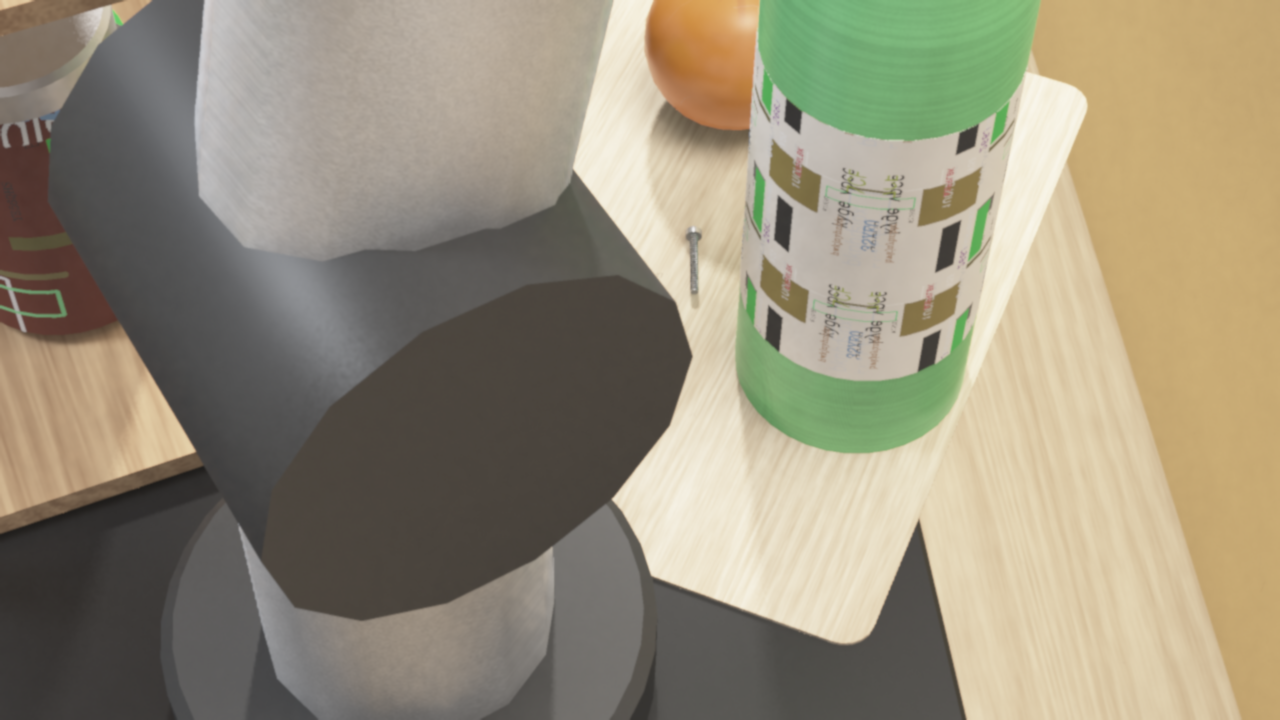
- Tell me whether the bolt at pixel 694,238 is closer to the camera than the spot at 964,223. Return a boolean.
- false
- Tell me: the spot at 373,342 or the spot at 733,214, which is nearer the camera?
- the spot at 373,342
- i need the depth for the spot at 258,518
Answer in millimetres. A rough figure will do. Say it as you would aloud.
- five hundred three millimetres
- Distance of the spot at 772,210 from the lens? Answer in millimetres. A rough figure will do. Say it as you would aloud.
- six hundred eighty-six millimetres
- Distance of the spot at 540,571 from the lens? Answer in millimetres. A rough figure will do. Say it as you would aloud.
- six hundred thirty-five millimetres
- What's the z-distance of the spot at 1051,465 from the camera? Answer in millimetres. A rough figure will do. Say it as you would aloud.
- one thousand six hundred forty-eight millimetres
